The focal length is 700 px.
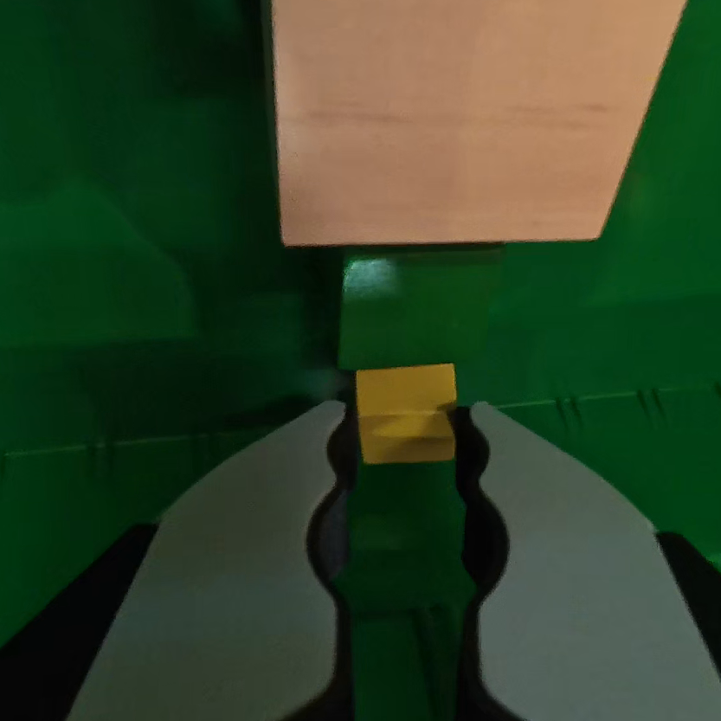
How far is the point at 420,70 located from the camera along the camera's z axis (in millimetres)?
71

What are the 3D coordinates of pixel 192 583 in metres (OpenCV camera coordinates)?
(-0.021, 0.028, 0.085)

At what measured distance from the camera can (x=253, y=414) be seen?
166mm

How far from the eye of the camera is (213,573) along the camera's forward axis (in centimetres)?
8.7

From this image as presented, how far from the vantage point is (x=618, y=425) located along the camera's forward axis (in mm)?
177

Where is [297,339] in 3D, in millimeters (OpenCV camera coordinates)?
(-13, -3, 151)

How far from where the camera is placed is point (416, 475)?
165 mm

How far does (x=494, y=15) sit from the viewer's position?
68 millimetres

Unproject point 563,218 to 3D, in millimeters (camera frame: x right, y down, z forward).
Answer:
(24, -16, 84)

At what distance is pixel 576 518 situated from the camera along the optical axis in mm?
95

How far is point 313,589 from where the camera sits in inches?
3.26

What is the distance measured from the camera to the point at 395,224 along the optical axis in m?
0.082
